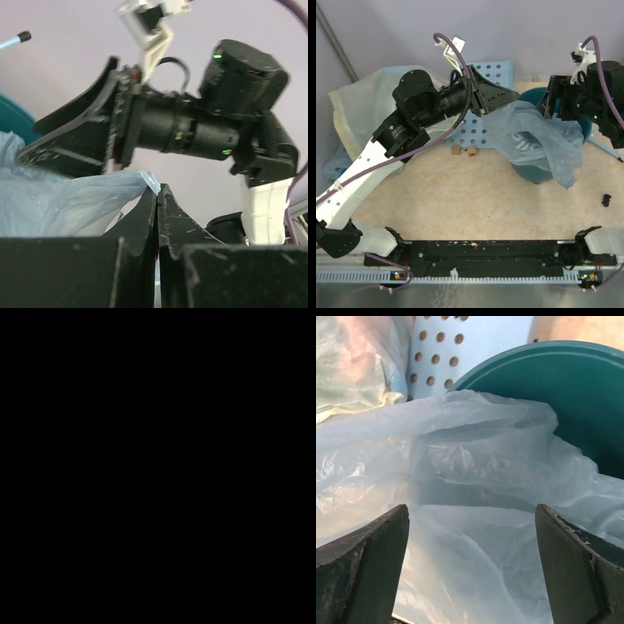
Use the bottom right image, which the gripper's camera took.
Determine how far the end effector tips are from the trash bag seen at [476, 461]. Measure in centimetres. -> approximately 9.2 cm
